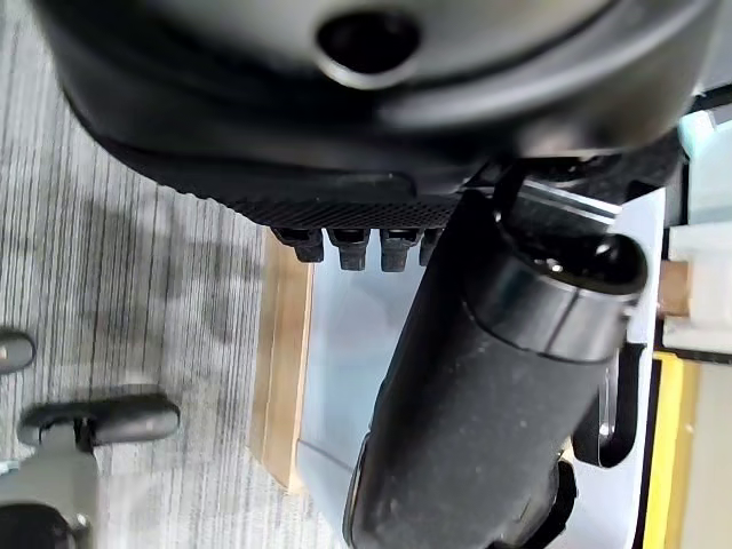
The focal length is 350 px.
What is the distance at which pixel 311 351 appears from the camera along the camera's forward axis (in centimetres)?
44.9

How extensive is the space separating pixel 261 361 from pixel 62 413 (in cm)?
27.1

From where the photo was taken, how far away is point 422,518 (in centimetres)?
7.1

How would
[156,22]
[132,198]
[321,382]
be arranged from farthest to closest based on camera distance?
[132,198] > [321,382] > [156,22]

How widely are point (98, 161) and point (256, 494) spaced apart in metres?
0.61

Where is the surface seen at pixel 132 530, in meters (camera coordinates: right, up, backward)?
(-0.396, -0.378, -0.528)

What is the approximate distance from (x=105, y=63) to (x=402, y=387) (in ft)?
0.22

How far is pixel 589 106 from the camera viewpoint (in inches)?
1.68

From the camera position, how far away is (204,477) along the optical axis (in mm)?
585

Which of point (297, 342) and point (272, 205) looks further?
point (297, 342)

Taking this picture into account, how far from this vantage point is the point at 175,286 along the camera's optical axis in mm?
549

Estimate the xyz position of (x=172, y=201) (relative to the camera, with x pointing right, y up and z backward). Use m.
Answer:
(-0.337, 0.136, -0.541)

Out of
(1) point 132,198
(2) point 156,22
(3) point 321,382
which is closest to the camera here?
(2) point 156,22

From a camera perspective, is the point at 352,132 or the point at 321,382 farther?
the point at 321,382

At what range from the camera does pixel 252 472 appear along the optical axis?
0.63m

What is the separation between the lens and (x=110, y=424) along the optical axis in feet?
1.59

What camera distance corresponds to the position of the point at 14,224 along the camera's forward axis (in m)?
0.45

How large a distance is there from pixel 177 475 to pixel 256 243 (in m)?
0.41

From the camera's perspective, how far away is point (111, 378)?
0.51 meters

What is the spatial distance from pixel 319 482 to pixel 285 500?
0.34 m

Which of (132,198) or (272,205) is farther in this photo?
(132,198)

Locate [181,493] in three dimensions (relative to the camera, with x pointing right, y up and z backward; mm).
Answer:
(-338, -340, -566)

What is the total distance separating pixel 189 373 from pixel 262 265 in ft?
0.70
